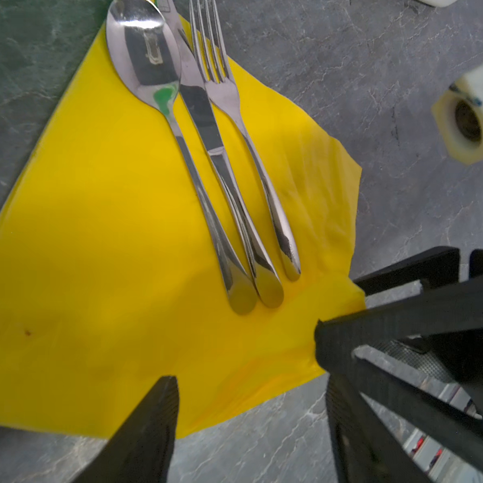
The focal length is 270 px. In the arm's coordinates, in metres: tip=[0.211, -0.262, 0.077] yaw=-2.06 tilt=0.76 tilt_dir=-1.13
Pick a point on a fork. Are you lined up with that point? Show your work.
Fork: at (211, 57)
Going straight down, the gripper lands at: (189, 351)
Error right in the image ≈ 0.008 m
Error up in the image ≈ 0.161 m
Image right, in the arm's axes = (cos(yaw), sin(yaw)) = (cos(-2.06), sin(-2.06)) = (-0.470, -0.883)
Image up, in the arm's axes = (-sin(yaw), cos(yaw)) = (0.883, -0.470)
Move = error right · image right + error up · image up = 0.008 · (-0.470, -0.883) + 0.161 · (0.883, -0.470) = (0.138, -0.083) m
Goal = tip + move = (0.211, -0.262) + (0.138, -0.083) = (0.349, -0.345) m
Length of the move = √(0.138² + (-0.083)²) = 0.161 m
Lined up (within 0.02 m)? 0.161 ≥ 0.02, so no
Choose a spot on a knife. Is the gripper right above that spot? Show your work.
Knife: at (195, 98)
Going straight down, the gripper lands at: (189, 351)
Error right in the image ≈ -0.001 m
Error up in the image ≈ 0.133 m
Image right, in the arm's axes = (cos(yaw), sin(yaw)) = (cos(-2.06), sin(-2.06)) = (-0.470, -0.883)
Image up, in the arm's axes = (-sin(yaw), cos(yaw)) = (0.883, -0.470)
Move = error right · image right + error up · image up = -0.001 · (-0.470, -0.883) + 0.133 · (0.883, -0.470) = (0.118, -0.062) m
Goal = tip + move = (0.211, -0.262) + (0.118, -0.062) = (0.329, -0.324) m
Length of the move = √(0.118² + (-0.062)²) = 0.133 m
Lined up (within 0.02 m)? 0.133 ≥ 0.02, so no
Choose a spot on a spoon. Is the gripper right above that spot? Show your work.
Spoon: at (139, 36)
Going straight down, the gripper lands at: (189, 351)
Error right in the image ≈ -0.035 m
Error up in the image ≈ 0.148 m
Image right, in the arm's axes = (cos(yaw), sin(yaw)) = (cos(-2.06), sin(-2.06)) = (-0.470, -0.883)
Image up, in the arm's axes = (-sin(yaw), cos(yaw)) = (0.883, -0.470)
Move = error right · image right + error up · image up = -0.035 · (-0.470, -0.883) + 0.148 · (0.883, -0.470) = (0.147, -0.039) m
Goal = tip + move = (0.211, -0.262) + (0.147, -0.039) = (0.358, -0.301) m
Length of the move = √(0.147² + (-0.039)²) = 0.152 m
Lined up (within 0.02 m)? 0.152 ≥ 0.02, so no
